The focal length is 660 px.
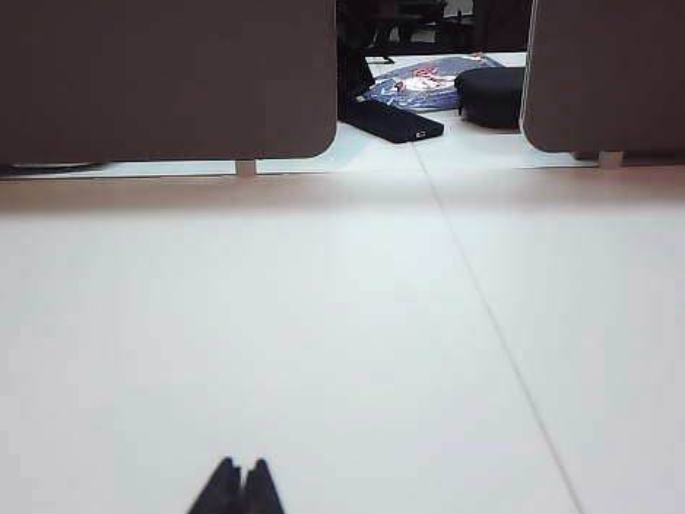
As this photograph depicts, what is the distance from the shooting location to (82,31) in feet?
2.07

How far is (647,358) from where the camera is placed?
1.397ft

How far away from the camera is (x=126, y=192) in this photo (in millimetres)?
689

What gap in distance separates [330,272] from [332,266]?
1.1 cm

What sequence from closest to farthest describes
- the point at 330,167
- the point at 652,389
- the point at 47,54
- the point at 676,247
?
the point at 652,389 → the point at 676,247 → the point at 47,54 → the point at 330,167

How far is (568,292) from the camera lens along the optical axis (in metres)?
0.50

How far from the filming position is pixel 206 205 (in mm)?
654

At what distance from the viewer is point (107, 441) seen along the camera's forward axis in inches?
14.03

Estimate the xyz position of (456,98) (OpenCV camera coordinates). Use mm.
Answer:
(166, -232, 971)

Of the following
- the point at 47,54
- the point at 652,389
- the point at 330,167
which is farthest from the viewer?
the point at 330,167

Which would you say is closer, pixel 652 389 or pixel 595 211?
pixel 652 389

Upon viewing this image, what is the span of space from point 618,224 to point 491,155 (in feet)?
0.70

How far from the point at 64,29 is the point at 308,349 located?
425 mm

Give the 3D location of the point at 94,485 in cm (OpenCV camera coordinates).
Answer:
(-12.3, 11.3, 32.9)

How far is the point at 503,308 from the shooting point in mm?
478

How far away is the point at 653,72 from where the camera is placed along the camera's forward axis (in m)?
0.68

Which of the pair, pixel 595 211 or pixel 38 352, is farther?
pixel 595 211

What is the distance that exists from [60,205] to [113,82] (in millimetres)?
135

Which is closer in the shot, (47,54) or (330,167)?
(47,54)

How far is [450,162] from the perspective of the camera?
2.503 ft

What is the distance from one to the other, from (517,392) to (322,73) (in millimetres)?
389

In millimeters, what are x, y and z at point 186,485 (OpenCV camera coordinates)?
(-77, 112, 330)

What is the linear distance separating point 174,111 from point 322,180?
17.1cm
